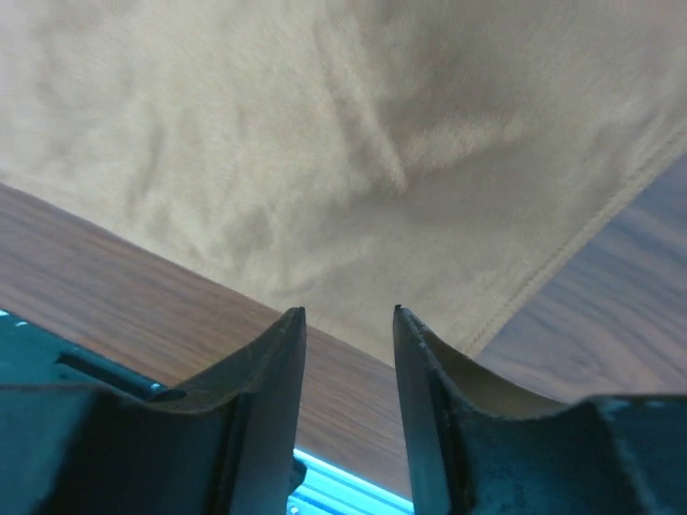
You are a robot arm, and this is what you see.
What's the difference between how far the surface at [145, 234] is and how far the surface at [586, 180] is from the camera? (Unit: centimeters) Use a full sentence. The depth of the surface at [145, 234] minus the depth of the surface at [586, 180] comes out to 6.0 centimeters.
Where along the depth axis is the surface at [14, 235], counting from the camera? (Unit: centimeters) Use a full sentence. Looking through the camera, the surface at [14, 235] is about 23.8 centimeters away.
Say the depth of the surface at [446, 119]. (Unit: centimeters) Use a full sentence. The distance between the lens and the surface at [446, 119] is 15.4 centimeters.
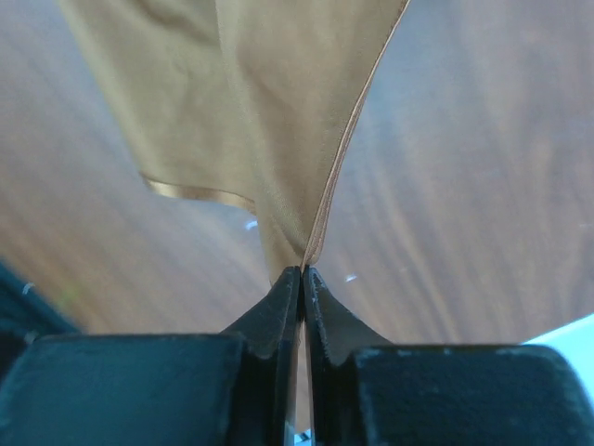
Where along the depth axis is the surface at [557, 90], counting from the camera? (Unit: centimeters) Use a full sentence. Looking through the camera, the surface at [557, 90] is about 23.2 centimeters away.
Say the depth of the surface at [471, 38]. (Unit: centimeters) Use a full sentence. The distance between the lens and the surface at [471, 38] is 21.4 centimeters.
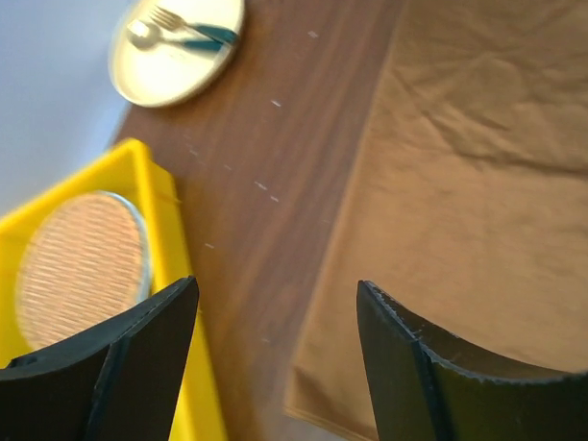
Where along the depth axis is the surface at [256, 79], counting from the camera? (Unit: centimeters) Use a full sentence. Looking through the camera, the surface at [256, 79] is about 42.2 centimeters away.
Say the depth of the surface at [237, 181]. (Unit: centimeters) Use a full sentence. The distance between the lens and the surface at [237, 181] is 39.6 centimeters.
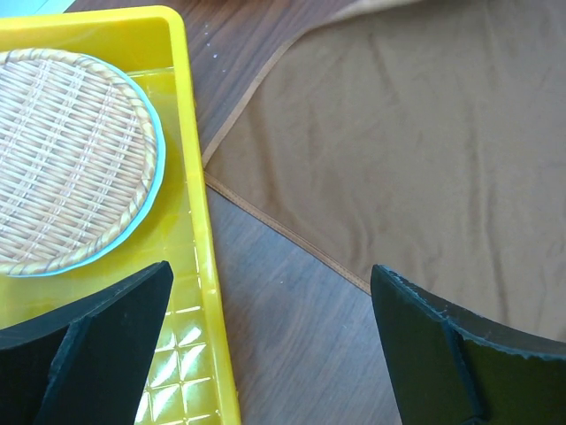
Where along the depth axis is the surface at [498, 142], counting from the camera? (Unit: centimeters) Use a full sentence. Looking through the camera, the surface at [498, 142] is about 34.8 centimeters away.
Say the depth of the surface at [246, 328]. (Unit: centimeters) Use a full sentence. The distance between the lens and the surface at [246, 328] is 29.1 centimeters.
